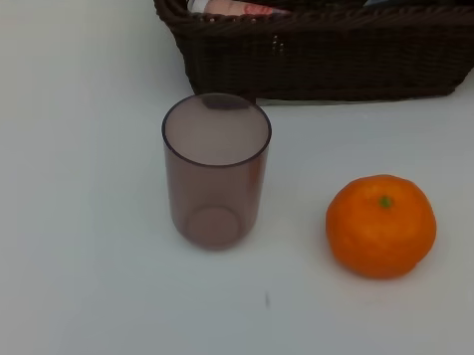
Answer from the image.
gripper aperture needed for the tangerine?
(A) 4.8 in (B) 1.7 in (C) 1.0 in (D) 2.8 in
(D) 2.8 in
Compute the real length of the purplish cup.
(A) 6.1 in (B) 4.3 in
(B) 4.3 in
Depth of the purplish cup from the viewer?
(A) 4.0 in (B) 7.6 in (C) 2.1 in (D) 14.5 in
(D) 14.5 in
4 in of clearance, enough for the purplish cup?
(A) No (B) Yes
(B) Yes
